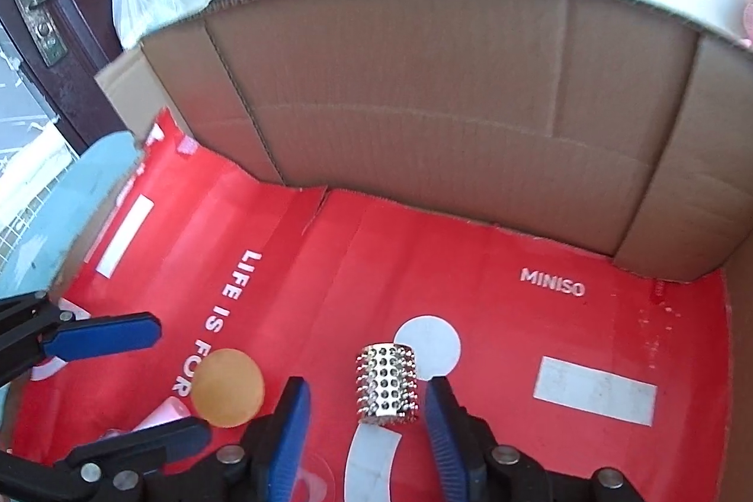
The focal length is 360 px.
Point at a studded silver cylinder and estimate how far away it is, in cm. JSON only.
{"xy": [387, 384], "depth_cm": 14.5}
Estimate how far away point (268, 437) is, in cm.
8.7
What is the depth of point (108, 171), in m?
0.345
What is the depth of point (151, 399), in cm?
18.2
